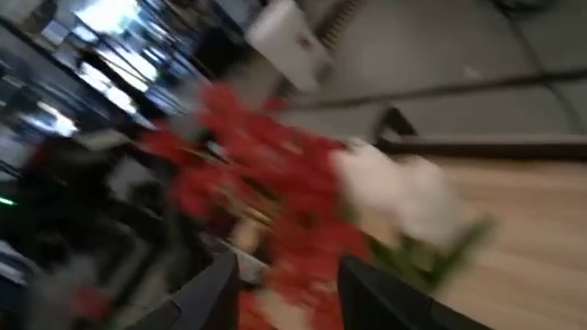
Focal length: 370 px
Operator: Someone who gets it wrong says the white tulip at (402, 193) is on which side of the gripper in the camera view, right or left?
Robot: left
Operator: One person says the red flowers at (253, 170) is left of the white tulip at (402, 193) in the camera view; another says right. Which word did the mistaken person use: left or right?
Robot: right
